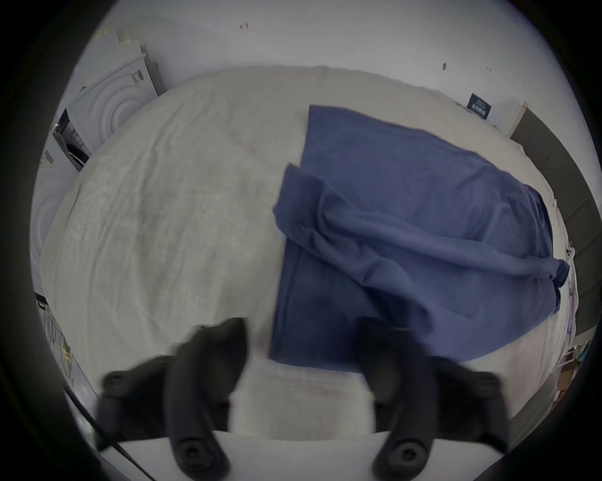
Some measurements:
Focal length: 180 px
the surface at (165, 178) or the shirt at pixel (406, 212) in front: The shirt at pixel (406, 212)
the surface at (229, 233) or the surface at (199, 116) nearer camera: The surface at (229, 233)
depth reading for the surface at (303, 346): 11 cm
